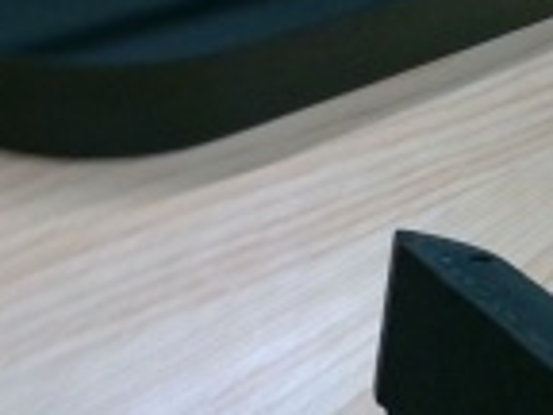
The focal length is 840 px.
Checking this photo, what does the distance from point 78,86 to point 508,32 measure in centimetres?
16.2

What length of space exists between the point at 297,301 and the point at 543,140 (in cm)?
10.4

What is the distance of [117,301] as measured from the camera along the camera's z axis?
7.27 inches

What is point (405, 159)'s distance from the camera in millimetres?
243

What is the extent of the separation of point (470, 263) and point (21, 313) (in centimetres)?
10.9

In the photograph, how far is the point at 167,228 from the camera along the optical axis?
204 mm

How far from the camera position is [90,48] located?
0.818ft

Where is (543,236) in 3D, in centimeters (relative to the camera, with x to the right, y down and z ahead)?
(6.5, 0.8, 23.1)

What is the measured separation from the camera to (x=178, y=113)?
21.8cm

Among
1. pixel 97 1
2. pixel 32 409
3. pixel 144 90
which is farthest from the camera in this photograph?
pixel 97 1

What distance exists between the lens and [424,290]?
0.100 m

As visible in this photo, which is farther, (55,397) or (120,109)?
(120,109)

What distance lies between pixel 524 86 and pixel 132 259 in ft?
0.480

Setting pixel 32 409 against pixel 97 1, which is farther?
pixel 97 1

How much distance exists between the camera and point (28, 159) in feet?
0.696

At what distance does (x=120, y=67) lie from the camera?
20.1cm

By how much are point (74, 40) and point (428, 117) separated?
107mm

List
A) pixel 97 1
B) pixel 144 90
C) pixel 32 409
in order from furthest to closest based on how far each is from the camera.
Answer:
pixel 97 1 > pixel 144 90 > pixel 32 409

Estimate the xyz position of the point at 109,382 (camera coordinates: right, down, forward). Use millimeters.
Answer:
(-34, 36, 168)

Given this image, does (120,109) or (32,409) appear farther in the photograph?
(120,109)

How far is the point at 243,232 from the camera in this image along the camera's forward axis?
0.209 metres

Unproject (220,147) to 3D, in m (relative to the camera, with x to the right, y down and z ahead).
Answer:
(-0.016, -0.016, 0.231)
